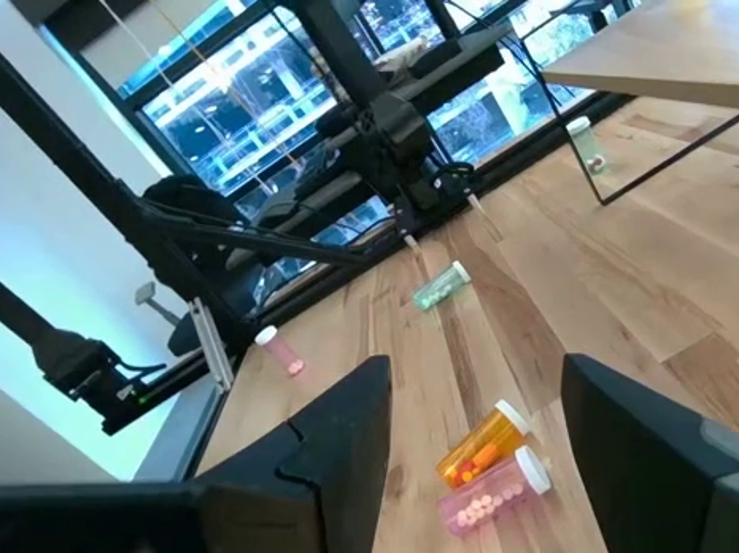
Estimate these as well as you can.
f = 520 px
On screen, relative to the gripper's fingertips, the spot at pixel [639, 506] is lower.
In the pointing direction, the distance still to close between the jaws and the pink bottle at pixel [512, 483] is 5.8 inches.
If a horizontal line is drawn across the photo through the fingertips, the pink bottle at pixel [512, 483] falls below it.
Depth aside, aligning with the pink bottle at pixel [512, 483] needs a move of 1.3 inches right and 6.3 inches down.
